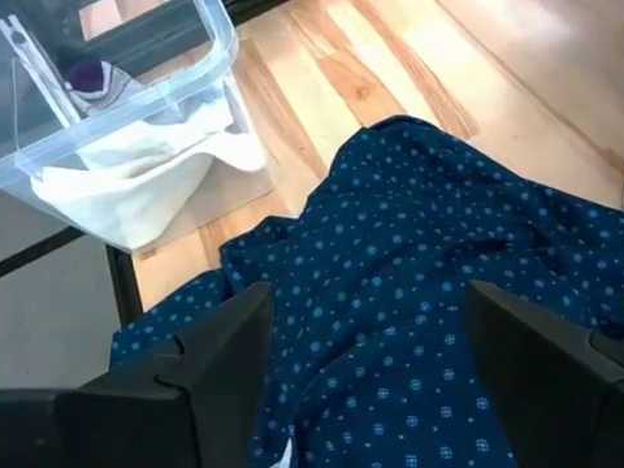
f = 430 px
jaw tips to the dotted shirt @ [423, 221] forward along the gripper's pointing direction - 142 mm
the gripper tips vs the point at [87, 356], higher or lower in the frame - higher
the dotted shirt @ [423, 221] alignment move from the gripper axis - right by 39 mm / down by 27 mm
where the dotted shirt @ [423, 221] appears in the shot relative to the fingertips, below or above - above
